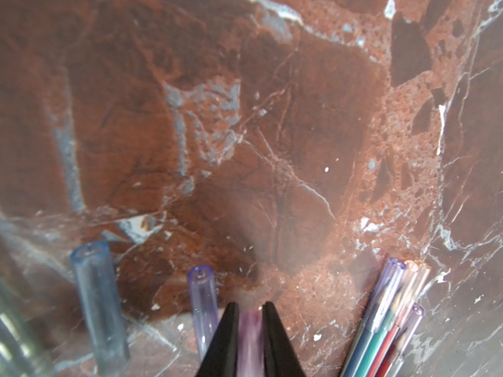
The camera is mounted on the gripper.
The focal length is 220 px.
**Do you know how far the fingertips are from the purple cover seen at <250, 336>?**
Around 0.6 in, I'd say.

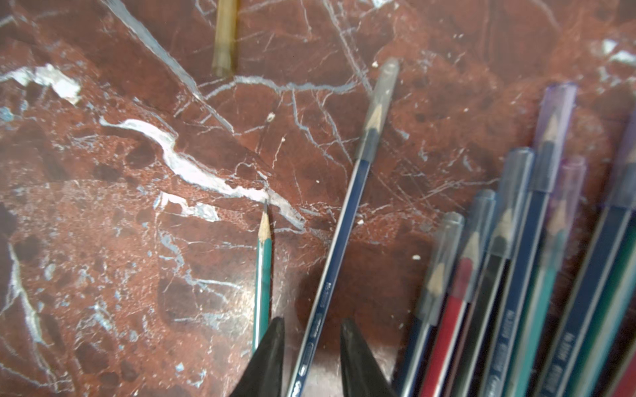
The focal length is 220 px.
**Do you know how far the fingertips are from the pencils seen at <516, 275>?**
Around 3.6 in, I'd say.

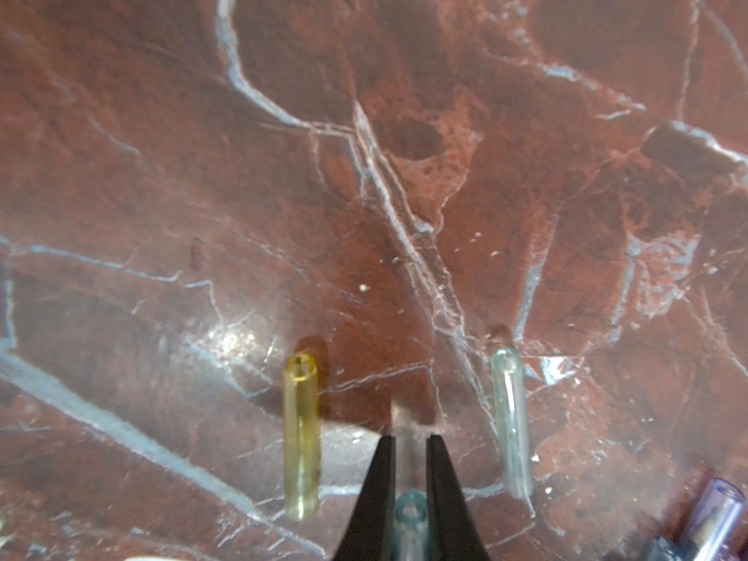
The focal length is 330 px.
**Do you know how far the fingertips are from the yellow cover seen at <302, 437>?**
Around 1.2 in, I'd say.

